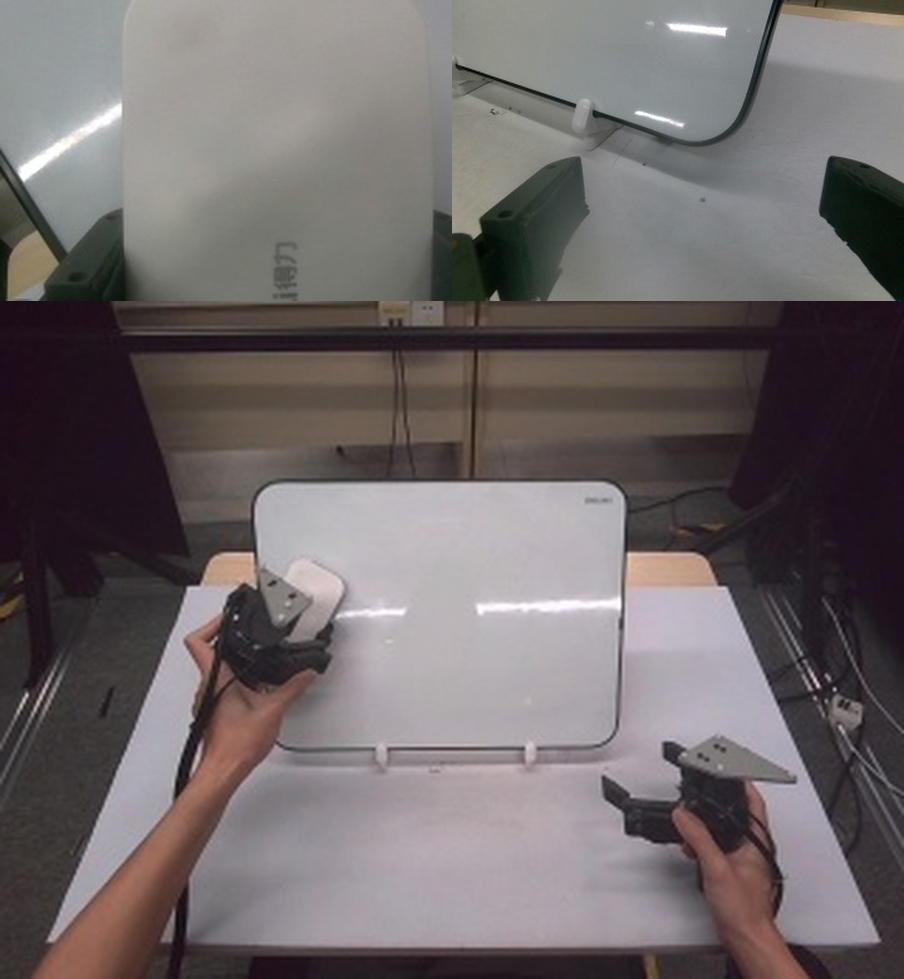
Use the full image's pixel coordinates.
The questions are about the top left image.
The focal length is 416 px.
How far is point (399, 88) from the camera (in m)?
0.09
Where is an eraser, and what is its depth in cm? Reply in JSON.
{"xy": [277, 208], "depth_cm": 8.5}
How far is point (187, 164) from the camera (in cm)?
8.5
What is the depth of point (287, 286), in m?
0.09
